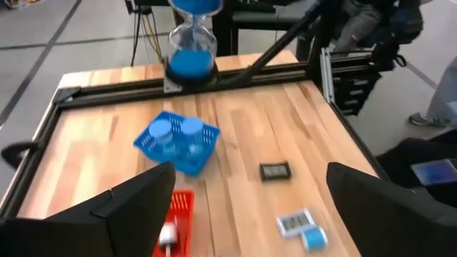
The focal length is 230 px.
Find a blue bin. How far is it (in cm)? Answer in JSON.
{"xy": [178, 143], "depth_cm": 59.1}
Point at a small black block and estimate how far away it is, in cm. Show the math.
Position in the image: (275, 170)
Endpoints: (260, 172), (290, 170)
Span in pixels = sqrt((290 - 260)^2 + (172 - 170)^2) = 30 px
Physical span ≈ 7.4 cm
Distance = focal length * physical span / span in pixels = 230 * 7.4 / 30 = 56.7 cm
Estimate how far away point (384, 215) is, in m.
0.072
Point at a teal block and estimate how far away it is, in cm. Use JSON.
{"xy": [314, 239], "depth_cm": 44.3}
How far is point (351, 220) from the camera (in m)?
0.088
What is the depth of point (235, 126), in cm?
69.5
